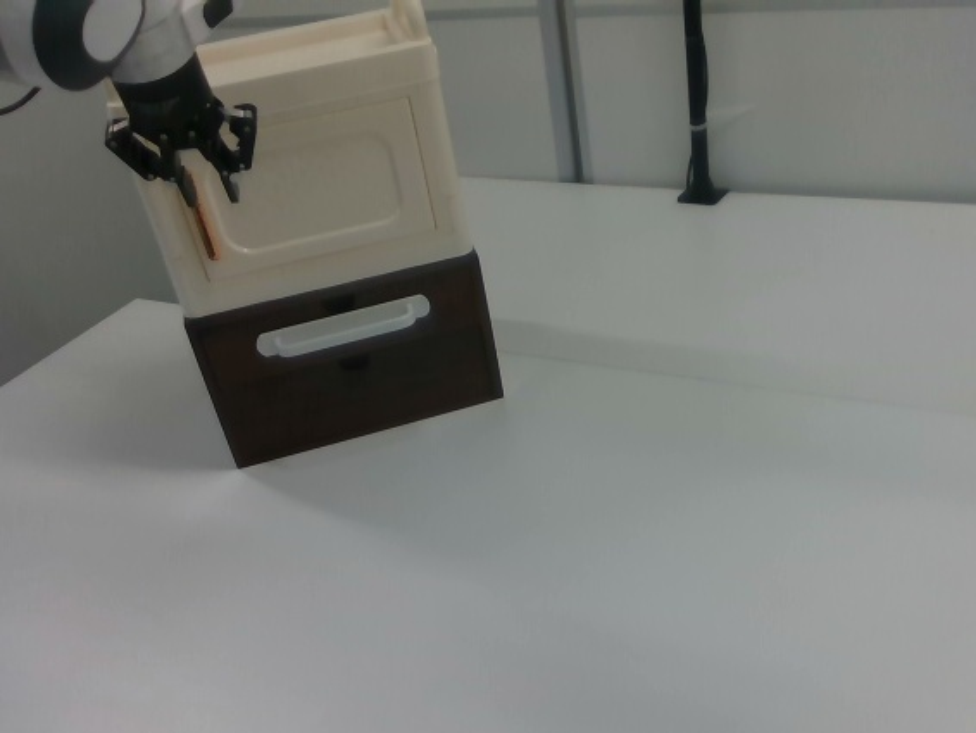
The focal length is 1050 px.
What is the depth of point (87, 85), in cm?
77.0
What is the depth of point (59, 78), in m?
0.746
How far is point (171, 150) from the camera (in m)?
0.966
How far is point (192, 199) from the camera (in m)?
1.031
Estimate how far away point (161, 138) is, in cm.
94.9
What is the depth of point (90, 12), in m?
0.733
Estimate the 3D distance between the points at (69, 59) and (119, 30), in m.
0.047
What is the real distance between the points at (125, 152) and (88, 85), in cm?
20.3
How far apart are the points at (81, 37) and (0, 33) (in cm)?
5.2
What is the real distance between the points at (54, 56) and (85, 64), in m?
0.022
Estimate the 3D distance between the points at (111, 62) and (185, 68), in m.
0.134
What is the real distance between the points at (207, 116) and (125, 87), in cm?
7.9
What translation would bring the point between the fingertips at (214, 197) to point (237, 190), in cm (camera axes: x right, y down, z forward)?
2.6, -0.4, -1.4
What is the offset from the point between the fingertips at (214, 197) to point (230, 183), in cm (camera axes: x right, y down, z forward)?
2.3, -0.8, -2.6
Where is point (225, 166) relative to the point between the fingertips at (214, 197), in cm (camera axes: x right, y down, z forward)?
2.6, -1.9, -5.0
